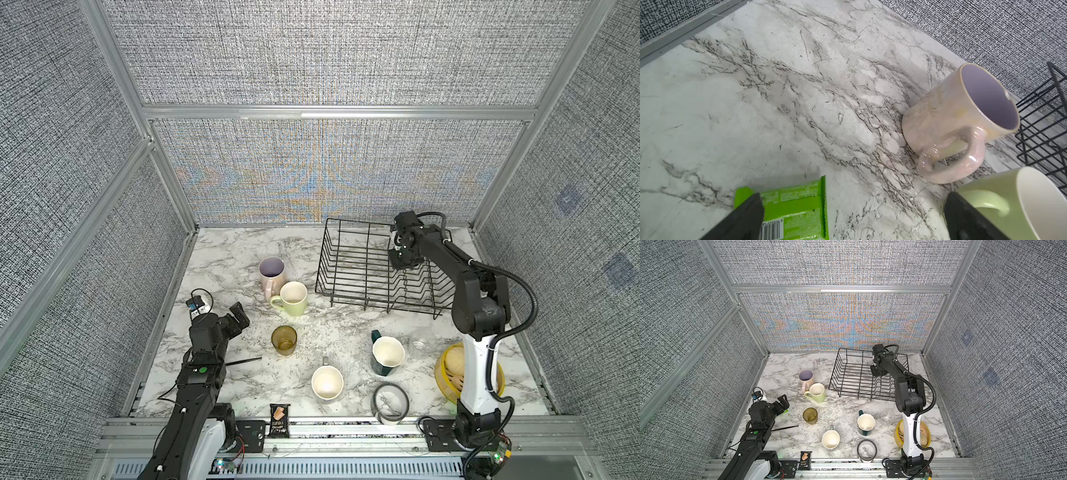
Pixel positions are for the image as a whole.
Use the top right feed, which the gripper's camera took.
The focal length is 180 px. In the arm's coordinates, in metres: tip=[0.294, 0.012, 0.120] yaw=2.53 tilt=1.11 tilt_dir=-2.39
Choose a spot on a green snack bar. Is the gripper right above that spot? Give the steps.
Green snack bar: at (792, 212)
Going straight down, the gripper lands at: (808, 220)
Error right in the image ≈ -0.016 m
Error up in the image ≈ 0.005 m
Image right, in the arm's axes = (cos(yaw), sin(yaw)) = (cos(2.53), sin(2.53)) = (-0.819, 0.574)
Image up, in the arm's axes = (-sin(yaw), cos(yaw)) = (-0.574, -0.819)
Move = error right × image right + error up × image up = -0.016 × (-0.819, 0.574) + 0.005 × (-0.574, -0.819) = (0.010, -0.013) m
Goal = tip + move = (0.294, 0.012) + (0.010, -0.013) = (0.304, -0.001) m
Length of the move = √(0.010² + (-0.013)²) = 0.016 m
Lined up (within 0.02 m)? 0.016 < 0.02, so yes
